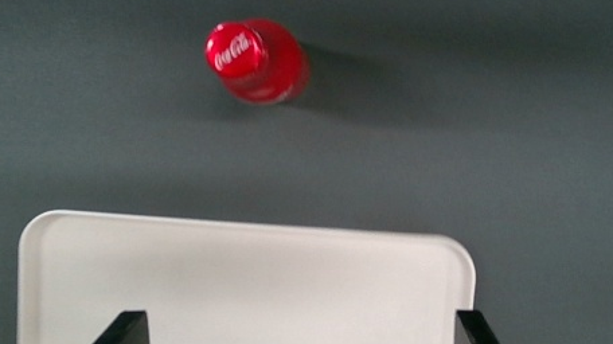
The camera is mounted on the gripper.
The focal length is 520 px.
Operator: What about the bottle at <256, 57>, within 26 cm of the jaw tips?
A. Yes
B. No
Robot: A
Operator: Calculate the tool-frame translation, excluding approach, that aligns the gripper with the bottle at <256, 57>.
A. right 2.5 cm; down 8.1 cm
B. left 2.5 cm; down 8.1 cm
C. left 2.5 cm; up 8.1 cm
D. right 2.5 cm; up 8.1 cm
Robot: C
